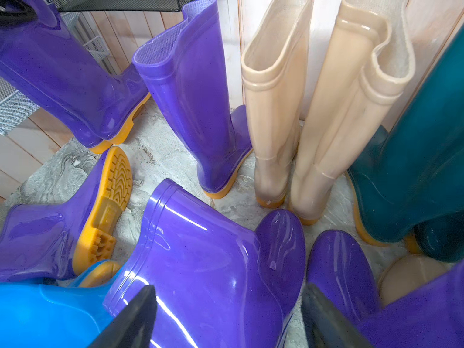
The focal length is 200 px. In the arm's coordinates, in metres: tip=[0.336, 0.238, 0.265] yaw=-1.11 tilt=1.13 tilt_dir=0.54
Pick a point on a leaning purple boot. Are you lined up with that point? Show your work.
Leaning purple boot: pixel (203, 252)
Going straight down, the gripper lands at: (252, 323)
Offset right in the image ≈ -0.043 m
Offset up in the image ≈ 0.053 m
Image right, in the arm's axes = (cos(yaw), sin(yaw)) = (cos(-1.11), sin(-1.11)) = (0.445, -0.896)
Image up, in the arm's axes = (-sin(yaw), cos(yaw)) = (0.896, 0.445)
Move = offset right × image right + offset up × image up = -0.043 × (0.445, -0.896) + 0.053 × (0.896, 0.445) = (0.028, 0.062) m
Target = tip + move = (0.336, 0.238) + (0.028, 0.062) = (0.364, 0.300) m
Length of the move = √(0.028² + 0.062²) = 0.068 m
Lined up (within 0.02 m)? 0.068 ≥ 0.02, so no
